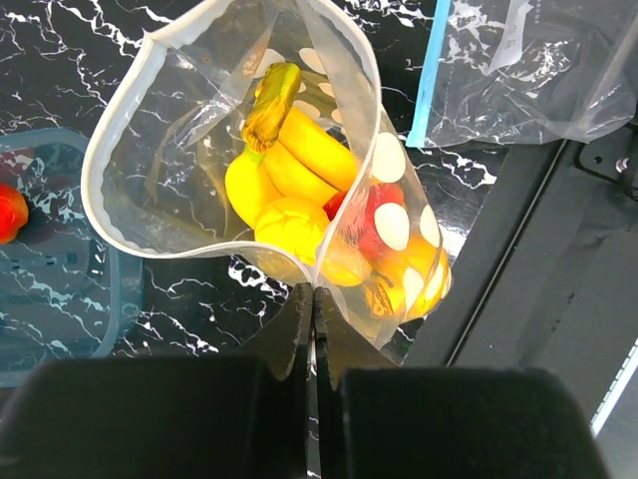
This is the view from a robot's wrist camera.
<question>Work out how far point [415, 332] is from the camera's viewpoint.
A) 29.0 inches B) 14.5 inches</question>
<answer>B</answer>
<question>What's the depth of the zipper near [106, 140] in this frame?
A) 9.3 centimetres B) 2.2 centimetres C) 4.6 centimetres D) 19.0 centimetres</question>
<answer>D</answer>
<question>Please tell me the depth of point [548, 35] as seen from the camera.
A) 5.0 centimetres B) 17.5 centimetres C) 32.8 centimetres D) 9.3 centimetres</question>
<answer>C</answer>
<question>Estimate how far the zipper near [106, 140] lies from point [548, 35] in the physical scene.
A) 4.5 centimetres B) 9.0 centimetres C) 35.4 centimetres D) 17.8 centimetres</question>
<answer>C</answer>
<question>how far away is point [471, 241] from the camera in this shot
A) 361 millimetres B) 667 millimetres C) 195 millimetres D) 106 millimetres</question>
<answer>A</answer>
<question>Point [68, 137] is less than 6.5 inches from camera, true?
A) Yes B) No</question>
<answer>B</answer>
